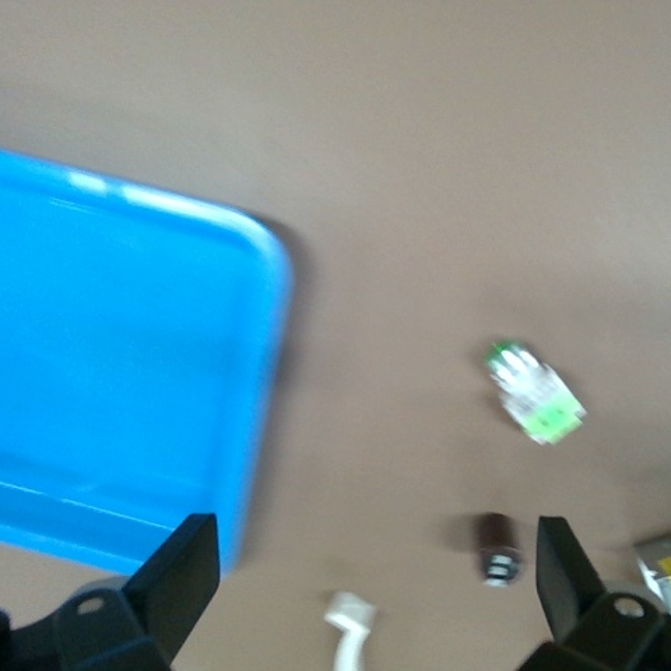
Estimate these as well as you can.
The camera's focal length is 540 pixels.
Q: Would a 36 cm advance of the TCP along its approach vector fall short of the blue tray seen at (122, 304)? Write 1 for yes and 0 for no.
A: 0
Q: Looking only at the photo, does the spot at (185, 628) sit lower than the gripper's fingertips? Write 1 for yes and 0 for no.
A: 1.
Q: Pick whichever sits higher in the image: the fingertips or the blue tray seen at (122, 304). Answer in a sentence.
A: In the image, the blue tray seen at (122, 304) appears higher than the fingertips.
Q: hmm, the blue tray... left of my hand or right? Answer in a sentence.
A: The blue tray lies to the gripper's left.
